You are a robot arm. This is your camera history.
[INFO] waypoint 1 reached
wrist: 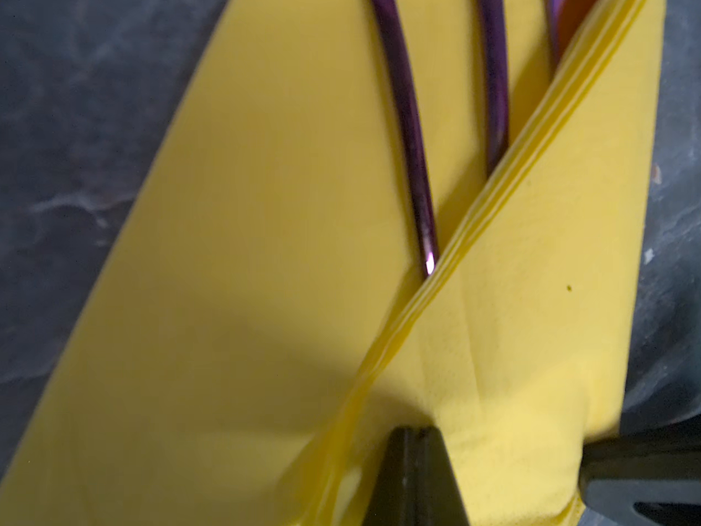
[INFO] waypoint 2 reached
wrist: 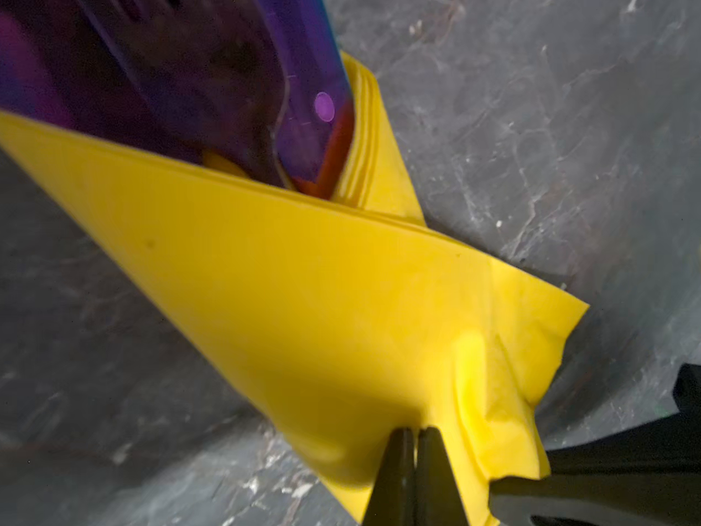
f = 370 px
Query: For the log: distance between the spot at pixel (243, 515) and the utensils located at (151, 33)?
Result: Approx. 4.3 inches.
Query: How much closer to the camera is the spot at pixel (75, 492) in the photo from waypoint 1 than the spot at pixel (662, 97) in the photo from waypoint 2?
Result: 1.8 inches.
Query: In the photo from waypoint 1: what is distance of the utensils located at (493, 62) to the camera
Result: Approx. 2.7 inches.
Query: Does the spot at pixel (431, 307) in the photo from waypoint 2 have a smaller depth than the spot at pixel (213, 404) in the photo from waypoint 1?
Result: No.
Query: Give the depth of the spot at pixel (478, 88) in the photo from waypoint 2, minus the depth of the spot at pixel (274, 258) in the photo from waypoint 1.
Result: 0.8 inches.
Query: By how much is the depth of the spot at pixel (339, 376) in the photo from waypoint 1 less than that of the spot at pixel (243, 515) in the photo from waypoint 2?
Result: 1.1 inches.
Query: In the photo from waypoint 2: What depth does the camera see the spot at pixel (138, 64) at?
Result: Approx. 2.7 inches.
